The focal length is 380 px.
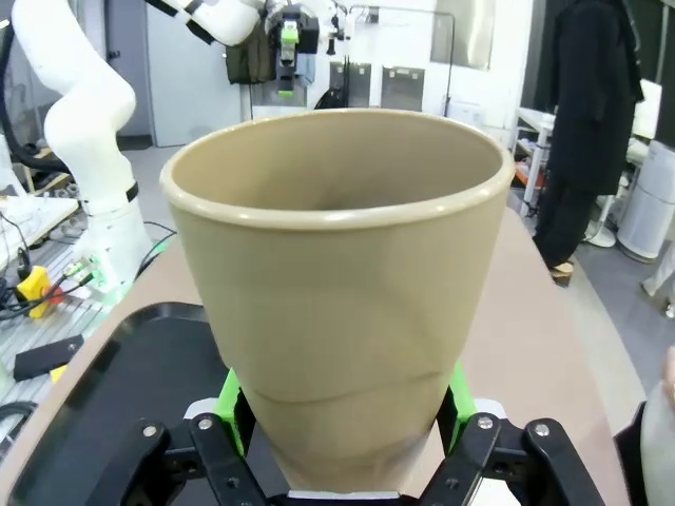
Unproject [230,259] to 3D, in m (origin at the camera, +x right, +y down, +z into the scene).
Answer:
(-0.019, -0.001, 0.066)

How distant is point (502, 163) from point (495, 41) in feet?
13.385

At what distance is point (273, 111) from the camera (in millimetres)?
3767

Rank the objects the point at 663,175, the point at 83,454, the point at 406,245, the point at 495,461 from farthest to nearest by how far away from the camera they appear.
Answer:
1. the point at 663,175
2. the point at 83,454
3. the point at 495,461
4. the point at 406,245

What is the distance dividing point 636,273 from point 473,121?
2.123 metres

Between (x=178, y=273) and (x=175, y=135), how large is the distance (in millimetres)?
4045

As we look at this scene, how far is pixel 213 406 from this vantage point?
11.1 cm

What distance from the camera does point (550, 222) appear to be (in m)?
1.973

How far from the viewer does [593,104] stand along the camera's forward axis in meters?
1.389

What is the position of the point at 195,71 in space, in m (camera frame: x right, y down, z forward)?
(-1.508, -2.053, 3.470)

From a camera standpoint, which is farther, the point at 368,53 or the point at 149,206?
the point at 368,53

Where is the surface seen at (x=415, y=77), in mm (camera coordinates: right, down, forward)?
(752, -1885, 3454)

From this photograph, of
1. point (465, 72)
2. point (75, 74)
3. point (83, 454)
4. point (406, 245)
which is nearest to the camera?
point (406, 245)

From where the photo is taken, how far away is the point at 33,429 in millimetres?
268

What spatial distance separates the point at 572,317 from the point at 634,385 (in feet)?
1.692

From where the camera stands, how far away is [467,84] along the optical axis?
134.87 inches

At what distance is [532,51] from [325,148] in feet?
13.787

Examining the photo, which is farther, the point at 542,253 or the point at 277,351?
the point at 542,253

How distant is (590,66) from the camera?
135.4cm

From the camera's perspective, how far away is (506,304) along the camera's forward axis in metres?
0.463

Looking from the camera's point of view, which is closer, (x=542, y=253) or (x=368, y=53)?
(x=542, y=253)

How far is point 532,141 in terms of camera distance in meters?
2.757

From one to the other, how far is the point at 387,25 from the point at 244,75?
1.471 m
